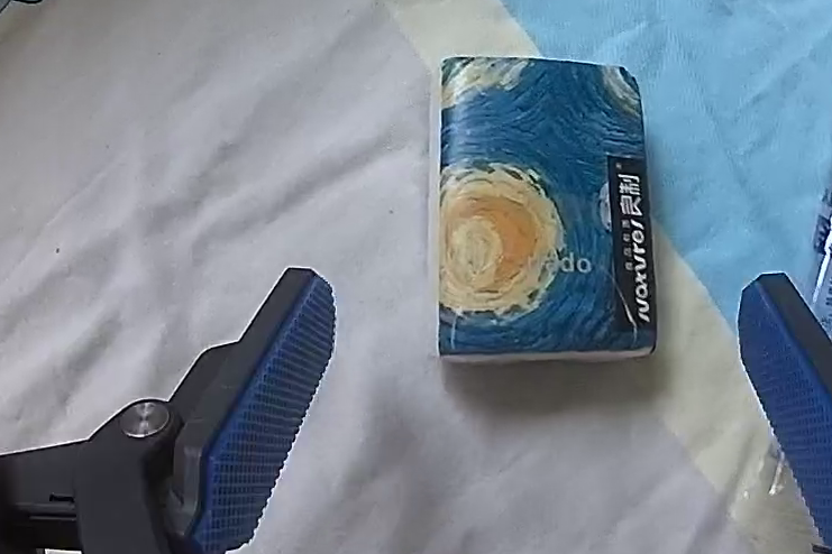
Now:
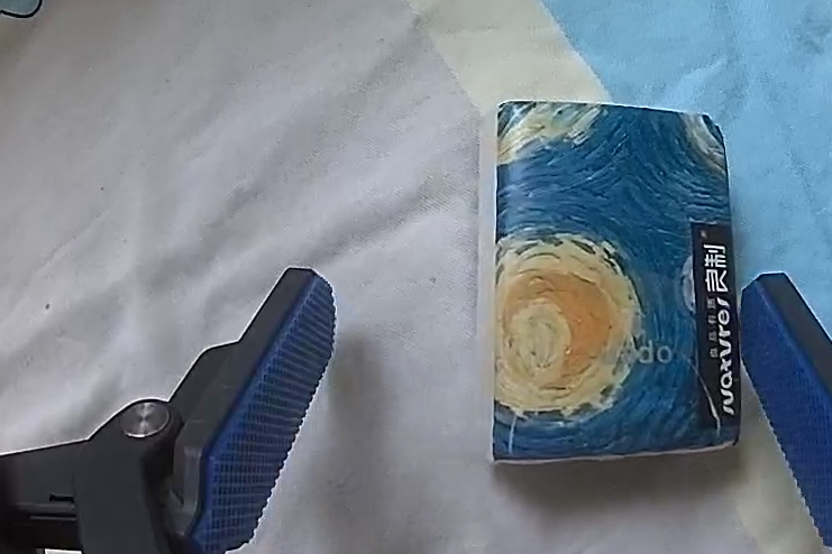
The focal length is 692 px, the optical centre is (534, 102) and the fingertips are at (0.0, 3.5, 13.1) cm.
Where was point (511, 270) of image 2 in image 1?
[452, 193]
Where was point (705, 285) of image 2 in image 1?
[620, 208]
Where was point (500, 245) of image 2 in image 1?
[443, 174]
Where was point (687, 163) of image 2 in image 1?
[604, 106]
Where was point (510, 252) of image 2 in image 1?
[451, 179]
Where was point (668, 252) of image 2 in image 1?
[586, 179]
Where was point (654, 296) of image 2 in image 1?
[574, 215]
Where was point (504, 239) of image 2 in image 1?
[447, 168]
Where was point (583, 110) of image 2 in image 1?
[513, 63]
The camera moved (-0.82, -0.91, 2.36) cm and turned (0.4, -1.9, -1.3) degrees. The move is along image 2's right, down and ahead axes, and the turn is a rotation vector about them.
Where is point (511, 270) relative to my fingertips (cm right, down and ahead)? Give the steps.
Same point in image 1: (452, 193)
Lens distortion: small
With the camera's turn undone = (452, 193) rotated by (-0.4, 1.9, 1.3) degrees = (473, 196)
Disparity in y = 196 - 270 = -74 px
Pixels from centre = 196 - 102 = 94 px
Depth = (focal length * move down - pixels from centre * move ahead) / disparity = (692 * (-0.91) - 94 * 2.36) / (-74) = (-629.72 - 221.84) / (-74) = -851.56 / (-74) = 11.5 cm
Right of the camera = (x - centre x) * depth / focal length = (511 - 534) * 11.5 / 692 = -0.4 cm
Down from the camera = (y - centre y) * depth / focal length = (270 - 102) * 11.5 / 692 = 2.8 cm
From the fingertips = (right, down, depth) - fingertips = (-0.4, 2.8, 11.5) - (0.0, 3.5, 13.1) = (-0.4, -0.7, -1.6) cm
Would the fingertips close on that exact spot? maybe
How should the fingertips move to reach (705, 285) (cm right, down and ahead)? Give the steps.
Same point in image 1: (620, 208)
Lens distortion: too large to triangulate
Depth ~ 11.6 cm
Right of the camera ~ 3.0 cm
Down from the camera ~ 3.2 cm
From the fingertips = (right, down, depth) - fingertips = (3.0, 3.2, 11.6) - (0.0, 3.5, 13.1) = (3.0, -0.3, -1.5) cm
Would the fingertips close on that exact spot? maybe
